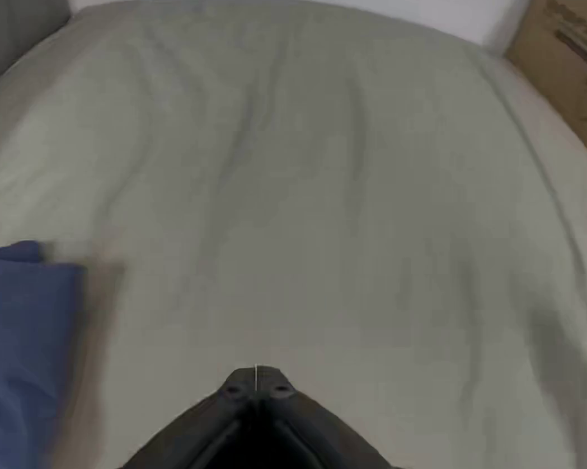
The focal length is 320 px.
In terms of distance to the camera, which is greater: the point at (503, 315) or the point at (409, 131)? Of the two, the point at (503, 315) and the point at (409, 131), the farther is the point at (409, 131).
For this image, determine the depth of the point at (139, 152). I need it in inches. The depth of the point at (139, 152) is 12.3 inches.
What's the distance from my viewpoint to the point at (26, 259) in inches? Seen from the camera, the point at (26, 259) lies at a depth of 8.3 inches.
